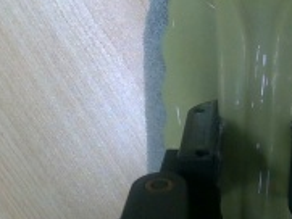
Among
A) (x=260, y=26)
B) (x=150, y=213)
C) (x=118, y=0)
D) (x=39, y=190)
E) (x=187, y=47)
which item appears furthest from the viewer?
(x=39, y=190)

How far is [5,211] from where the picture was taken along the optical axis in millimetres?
190

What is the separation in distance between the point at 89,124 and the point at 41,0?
2.25 inches

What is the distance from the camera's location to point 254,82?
0.089 meters

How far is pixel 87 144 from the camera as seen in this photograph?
0.568 ft

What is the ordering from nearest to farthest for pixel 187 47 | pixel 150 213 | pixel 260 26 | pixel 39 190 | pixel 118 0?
pixel 150 213, pixel 260 26, pixel 187 47, pixel 118 0, pixel 39 190

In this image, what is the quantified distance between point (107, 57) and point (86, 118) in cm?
3.0

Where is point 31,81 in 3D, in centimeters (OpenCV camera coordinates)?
(-5.0, -1.3, 17.1)

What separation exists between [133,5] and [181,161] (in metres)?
0.097

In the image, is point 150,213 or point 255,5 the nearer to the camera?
point 150,213

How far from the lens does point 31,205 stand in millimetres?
186

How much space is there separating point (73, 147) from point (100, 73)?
0.126 feet

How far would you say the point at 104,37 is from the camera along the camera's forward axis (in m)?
0.160

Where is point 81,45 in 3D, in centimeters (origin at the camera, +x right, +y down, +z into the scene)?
(-2.7, -2.8, 16.2)

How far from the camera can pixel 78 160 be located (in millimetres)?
176

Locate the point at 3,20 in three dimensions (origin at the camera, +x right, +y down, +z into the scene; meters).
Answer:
(-0.059, -0.039, 0.167)

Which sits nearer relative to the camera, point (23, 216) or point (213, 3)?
point (213, 3)

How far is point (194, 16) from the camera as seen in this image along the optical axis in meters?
0.103

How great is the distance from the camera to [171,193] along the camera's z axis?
0.069 m

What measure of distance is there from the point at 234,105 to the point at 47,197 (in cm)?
12.5

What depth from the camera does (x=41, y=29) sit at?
164 mm

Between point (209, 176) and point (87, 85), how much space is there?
0.102m
